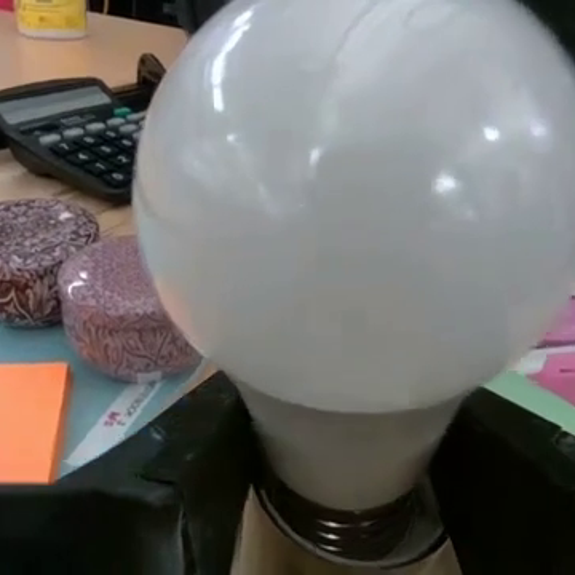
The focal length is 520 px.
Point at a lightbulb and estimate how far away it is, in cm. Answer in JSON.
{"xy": [369, 224], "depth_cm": 5.1}
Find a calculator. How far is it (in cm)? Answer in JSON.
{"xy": [74, 130], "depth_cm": 38.2}
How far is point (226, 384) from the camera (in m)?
0.090
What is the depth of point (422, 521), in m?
0.094
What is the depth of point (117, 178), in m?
0.345
